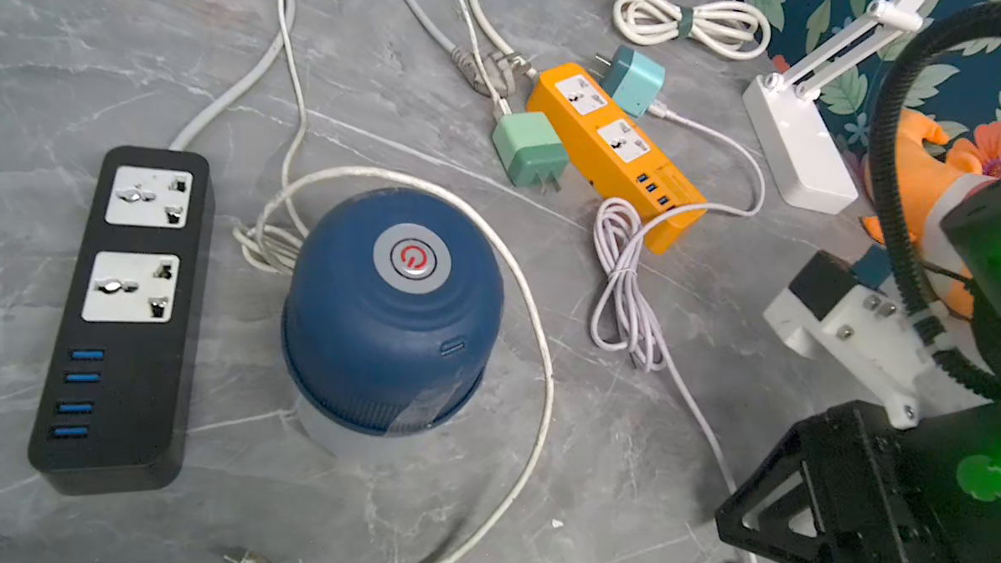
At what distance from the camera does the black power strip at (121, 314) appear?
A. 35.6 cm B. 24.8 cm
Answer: B
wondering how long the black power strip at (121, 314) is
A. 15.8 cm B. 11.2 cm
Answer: A
